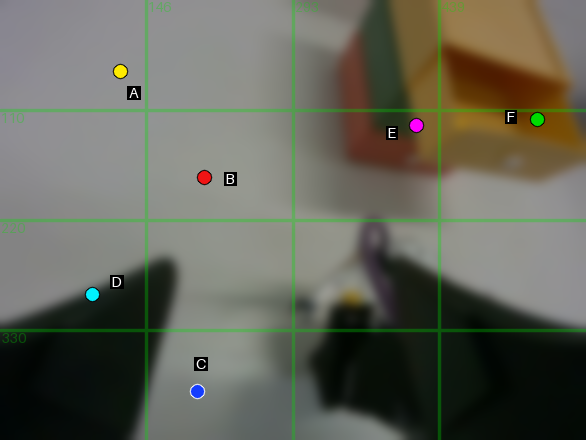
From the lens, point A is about 45.5 centimetres away.
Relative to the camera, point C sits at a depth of 34.9 centimetres.
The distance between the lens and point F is 43.7 centimetres.
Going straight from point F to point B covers 41.7 centimetres.
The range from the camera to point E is 38.1 centimetres.
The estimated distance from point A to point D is 44.6 centimetres.
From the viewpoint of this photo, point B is 43.9 centimetres away.
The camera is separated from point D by 10.3 centimetres.
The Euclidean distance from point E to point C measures 35.3 centimetres.
